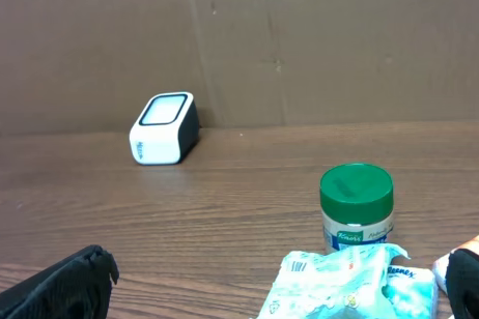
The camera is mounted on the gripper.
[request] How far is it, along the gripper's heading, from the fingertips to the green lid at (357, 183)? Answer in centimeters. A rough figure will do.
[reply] 19 centimeters
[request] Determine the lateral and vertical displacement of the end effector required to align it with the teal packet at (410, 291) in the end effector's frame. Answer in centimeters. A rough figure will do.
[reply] right by 9 centimeters / down by 14 centimeters
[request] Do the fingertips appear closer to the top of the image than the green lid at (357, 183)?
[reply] no
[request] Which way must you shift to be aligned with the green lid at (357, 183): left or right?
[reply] right
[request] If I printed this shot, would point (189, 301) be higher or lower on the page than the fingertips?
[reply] lower
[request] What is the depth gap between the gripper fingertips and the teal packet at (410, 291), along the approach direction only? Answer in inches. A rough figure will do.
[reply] 5 inches
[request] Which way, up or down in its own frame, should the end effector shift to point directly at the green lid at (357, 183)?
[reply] down
